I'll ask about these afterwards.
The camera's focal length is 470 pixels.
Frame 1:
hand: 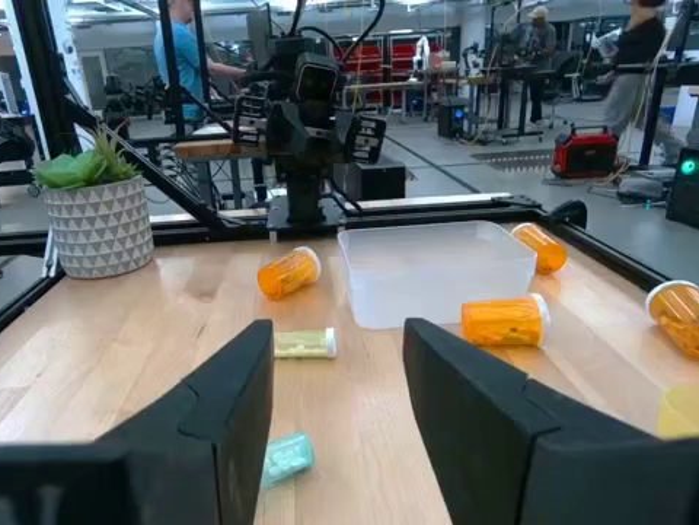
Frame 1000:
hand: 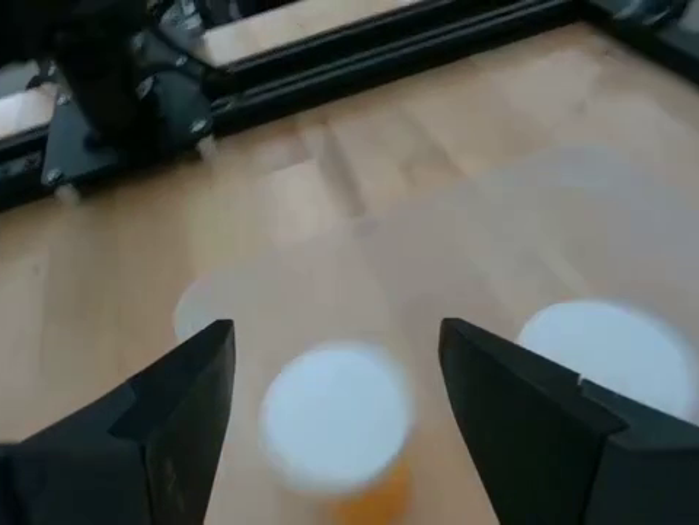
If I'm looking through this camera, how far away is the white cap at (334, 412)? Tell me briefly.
Approximately 0.13 metres.
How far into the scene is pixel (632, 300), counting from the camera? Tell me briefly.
Estimated at 0.22 metres.
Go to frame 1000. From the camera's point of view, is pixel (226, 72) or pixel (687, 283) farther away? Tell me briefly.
Pixel (226, 72) is deeper.
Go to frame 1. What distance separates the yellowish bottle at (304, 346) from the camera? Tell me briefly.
Around 0.42 metres.
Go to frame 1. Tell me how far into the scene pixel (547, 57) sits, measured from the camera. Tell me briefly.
Looks like 4.84 metres.
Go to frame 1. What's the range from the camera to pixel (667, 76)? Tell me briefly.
About 3.42 metres.
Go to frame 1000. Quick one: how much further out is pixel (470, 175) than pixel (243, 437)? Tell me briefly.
0.08 metres.
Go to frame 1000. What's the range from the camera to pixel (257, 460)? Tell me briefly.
It's about 0.20 metres away.
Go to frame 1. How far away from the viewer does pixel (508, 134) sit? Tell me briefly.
5.05 metres from the camera.
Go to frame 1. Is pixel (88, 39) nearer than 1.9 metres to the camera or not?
no
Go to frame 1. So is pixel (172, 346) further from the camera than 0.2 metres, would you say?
yes
